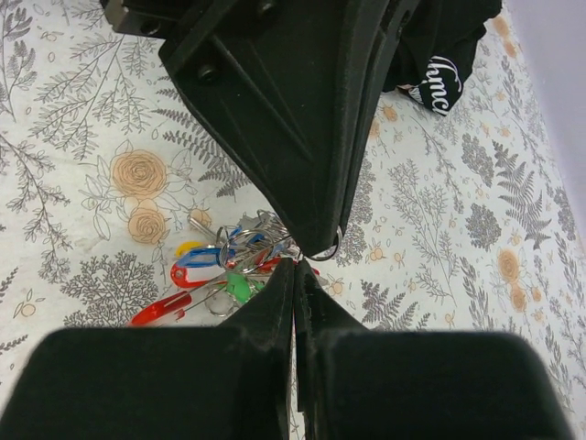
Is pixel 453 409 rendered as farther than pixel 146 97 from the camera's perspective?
No

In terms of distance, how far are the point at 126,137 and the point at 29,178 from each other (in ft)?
0.232

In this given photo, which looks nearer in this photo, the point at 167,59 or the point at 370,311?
the point at 167,59

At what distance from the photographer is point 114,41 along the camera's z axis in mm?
286

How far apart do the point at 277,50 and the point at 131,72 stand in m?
0.229

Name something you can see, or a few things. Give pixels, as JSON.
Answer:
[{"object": "thin metal keyring", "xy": [331, 248]}]

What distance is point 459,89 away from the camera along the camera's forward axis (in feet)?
1.356

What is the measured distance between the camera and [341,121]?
0.106m

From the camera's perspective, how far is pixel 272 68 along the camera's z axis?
0.112m

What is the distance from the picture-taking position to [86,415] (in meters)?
0.030

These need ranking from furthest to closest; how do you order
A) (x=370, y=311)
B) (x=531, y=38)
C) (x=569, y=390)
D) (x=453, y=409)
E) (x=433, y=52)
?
(x=531, y=38), (x=569, y=390), (x=433, y=52), (x=370, y=311), (x=453, y=409)

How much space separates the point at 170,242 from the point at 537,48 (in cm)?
63.8

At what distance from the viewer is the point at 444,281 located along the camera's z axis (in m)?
0.386

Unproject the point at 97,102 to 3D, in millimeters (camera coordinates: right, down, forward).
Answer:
(-152, -93, 271)

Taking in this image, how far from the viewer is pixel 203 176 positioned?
0.967 feet

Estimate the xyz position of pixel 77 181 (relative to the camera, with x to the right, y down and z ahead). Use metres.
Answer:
(-0.156, -0.031, 0.253)

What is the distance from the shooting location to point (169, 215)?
0.276 metres

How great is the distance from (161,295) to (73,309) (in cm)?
5.6
